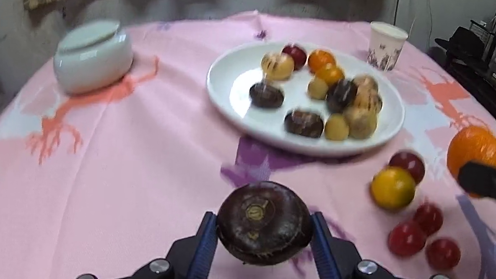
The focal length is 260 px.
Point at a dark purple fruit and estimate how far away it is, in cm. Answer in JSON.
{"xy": [266, 227], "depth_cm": 10.5}
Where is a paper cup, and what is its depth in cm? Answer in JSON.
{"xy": [387, 39], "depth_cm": 37.1}
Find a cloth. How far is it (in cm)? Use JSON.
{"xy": [72, 187], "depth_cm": 20.0}
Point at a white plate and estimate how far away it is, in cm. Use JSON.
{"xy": [235, 71], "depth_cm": 34.8}
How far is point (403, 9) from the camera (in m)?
0.976
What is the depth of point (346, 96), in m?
0.281
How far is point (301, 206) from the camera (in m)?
0.113
